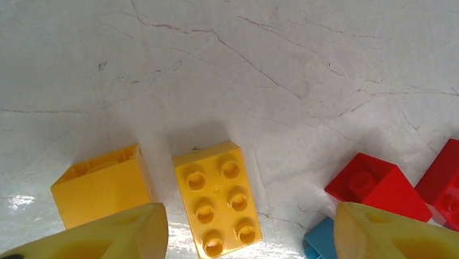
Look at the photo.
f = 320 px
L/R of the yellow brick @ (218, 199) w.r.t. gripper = Left.
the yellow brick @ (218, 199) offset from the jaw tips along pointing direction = 44 millimeters.
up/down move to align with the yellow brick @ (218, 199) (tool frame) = Down 33 millimeters.
